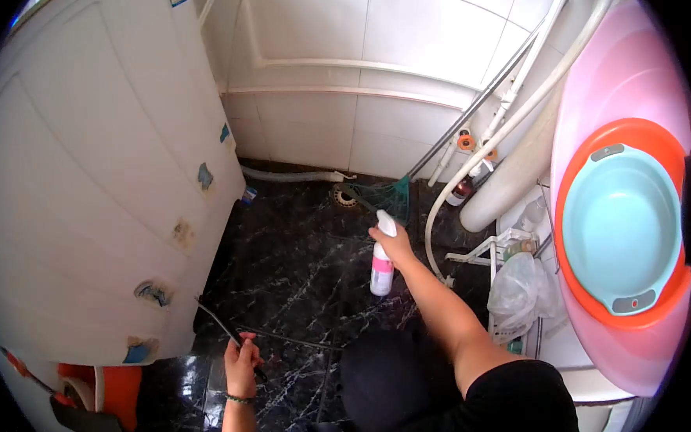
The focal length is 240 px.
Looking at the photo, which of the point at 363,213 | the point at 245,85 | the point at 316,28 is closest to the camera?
the point at 316,28

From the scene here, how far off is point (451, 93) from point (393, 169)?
1.171 ft

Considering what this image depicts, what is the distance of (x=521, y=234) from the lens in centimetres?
53.5

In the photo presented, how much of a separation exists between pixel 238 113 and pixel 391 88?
472mm

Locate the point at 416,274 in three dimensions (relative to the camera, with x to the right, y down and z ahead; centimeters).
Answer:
(14.7, 12.0, 47.4)

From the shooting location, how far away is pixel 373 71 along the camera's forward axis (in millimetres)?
506

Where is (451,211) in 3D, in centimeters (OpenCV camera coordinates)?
(37.3, -1.6, 79.2)

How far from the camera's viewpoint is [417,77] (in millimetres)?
498

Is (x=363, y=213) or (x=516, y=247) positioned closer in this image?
(x=516, y=247)

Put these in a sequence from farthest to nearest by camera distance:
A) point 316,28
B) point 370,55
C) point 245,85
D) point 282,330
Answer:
point 282,330
point 245,85
point 370,55
point 316,28

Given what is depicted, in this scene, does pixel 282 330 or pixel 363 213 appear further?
pixel 363 213

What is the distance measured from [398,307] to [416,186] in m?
0.42

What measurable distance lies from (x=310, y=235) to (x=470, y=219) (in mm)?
529

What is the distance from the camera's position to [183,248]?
45.1 centimetres

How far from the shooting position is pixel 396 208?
0.78m

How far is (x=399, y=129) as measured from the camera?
2.200 ft

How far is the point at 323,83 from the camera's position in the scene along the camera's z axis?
0.55m

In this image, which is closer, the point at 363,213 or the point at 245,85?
the point at 245,85

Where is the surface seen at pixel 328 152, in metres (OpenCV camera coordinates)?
(-0.054, -0.213, 0.787)

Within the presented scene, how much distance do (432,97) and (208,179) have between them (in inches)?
23.82

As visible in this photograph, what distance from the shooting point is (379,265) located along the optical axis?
0.56 m

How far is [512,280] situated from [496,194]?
0.25 meters

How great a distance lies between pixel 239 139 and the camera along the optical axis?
2.493 feet
